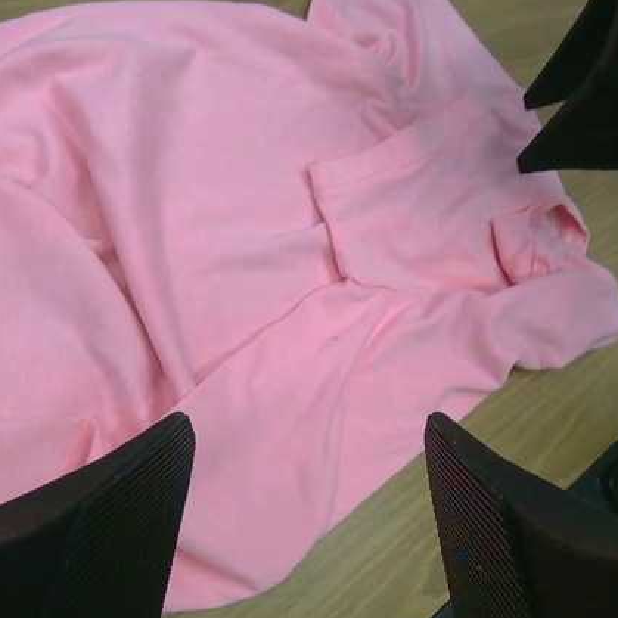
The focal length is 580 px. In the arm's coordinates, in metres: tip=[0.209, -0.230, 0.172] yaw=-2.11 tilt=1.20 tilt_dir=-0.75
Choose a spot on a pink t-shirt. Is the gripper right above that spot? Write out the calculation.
Pink t-shirt: at (252, 219)
Where the gripper would land: (165, 464)
Error right in the picture ≈ 0.042 m
Error up in the picture ≈ 0.145 m
Picture right, in the arm's axes = (cos(yaw), sin(yaw)) = (cos(-2.11), sin(-2.11)) = (-0.513, -0.858)
Picture up, in the arm's axes = (-sin(yaw), cos(yaw)) = (0.858, -0.513)
Move = error right × picture right + error up × picture up = 0.042 × (-0.513, -0.858) + 0.145 × (0.858, -0.513) = (0.103, -0.110) m
Goal = tip + move = (0.209, -0.230) + (0.103, -0.110) = (0.312, -0.340) m
Length of the move = √(0.103² + (-0.110)²) = 0.151 m
Lined up (within 0.02 m)? 0.151 ≥ 0.02, so no
